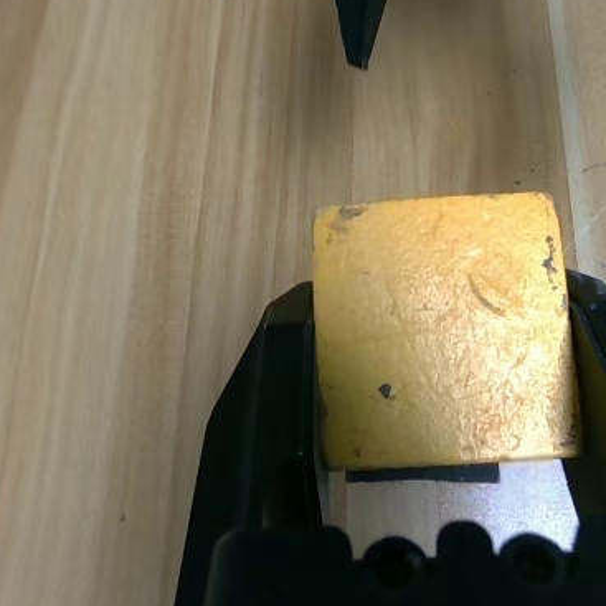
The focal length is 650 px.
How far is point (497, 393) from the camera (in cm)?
10.0
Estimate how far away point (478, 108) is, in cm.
25.0
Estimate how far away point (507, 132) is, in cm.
24.6
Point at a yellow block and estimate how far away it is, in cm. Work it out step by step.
Pixel: (443, 307)
Edge pixels: (433, 198), (453, 463)
Span in pixels = sqrt((453 - 433)**2 + (463 - 198)**2) = 266 px
Physical span ~ 4.3 cm
Distance = focal length * physical span / span in pixels = 650 * 4.3 / 266 = 10.5 cm
